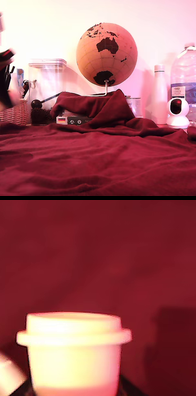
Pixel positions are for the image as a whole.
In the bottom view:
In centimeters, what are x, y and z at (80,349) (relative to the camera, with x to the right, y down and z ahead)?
(-0.5, 1.4, 10.2)

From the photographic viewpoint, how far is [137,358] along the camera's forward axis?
0.783 feet

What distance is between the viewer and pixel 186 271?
266 millimetres

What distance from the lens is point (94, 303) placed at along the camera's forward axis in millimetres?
249

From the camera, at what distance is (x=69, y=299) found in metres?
0.247

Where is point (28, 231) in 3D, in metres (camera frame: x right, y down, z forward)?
(-0.049, -0.048, 0.262)

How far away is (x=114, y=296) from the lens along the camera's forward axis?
0.827 ft

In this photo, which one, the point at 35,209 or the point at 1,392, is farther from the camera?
the point at 35,209

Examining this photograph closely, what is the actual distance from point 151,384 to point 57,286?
0.088 metres

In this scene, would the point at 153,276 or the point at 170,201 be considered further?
the point at 170,201

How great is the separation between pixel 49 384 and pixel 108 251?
171 millimetres

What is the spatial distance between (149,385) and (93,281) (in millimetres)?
78

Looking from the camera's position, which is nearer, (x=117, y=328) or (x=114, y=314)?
(x=117, y=328)

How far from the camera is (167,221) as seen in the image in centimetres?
27.9

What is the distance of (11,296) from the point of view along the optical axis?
0.242m

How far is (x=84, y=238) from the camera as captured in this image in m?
0.265
